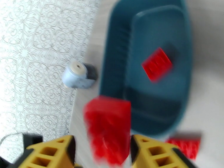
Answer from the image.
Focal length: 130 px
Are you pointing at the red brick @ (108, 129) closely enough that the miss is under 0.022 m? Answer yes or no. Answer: Yes.
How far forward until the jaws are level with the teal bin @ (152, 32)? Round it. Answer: 18 cm.
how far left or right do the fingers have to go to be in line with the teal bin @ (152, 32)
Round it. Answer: 9 cm right.
